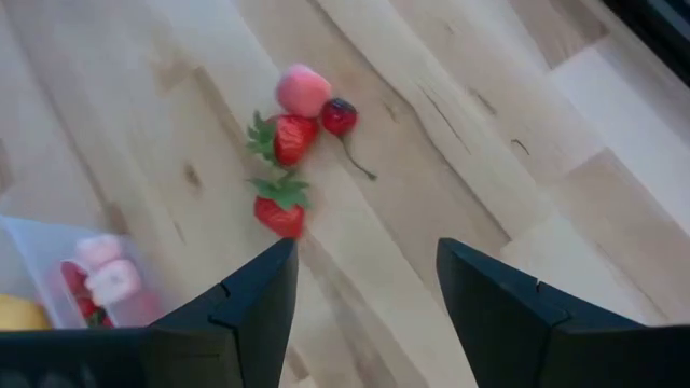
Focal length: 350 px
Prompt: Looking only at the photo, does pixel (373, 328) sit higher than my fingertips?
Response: no

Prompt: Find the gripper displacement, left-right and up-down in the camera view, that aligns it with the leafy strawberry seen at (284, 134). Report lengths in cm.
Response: left: 4.6; up: 1.5

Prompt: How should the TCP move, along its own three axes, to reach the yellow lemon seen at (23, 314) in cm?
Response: left: 20.9; down: 9.1; forward: 7.9

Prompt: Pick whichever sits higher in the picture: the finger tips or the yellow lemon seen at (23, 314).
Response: the finger tips

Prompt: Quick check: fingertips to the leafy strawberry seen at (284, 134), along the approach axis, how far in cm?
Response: 10.9

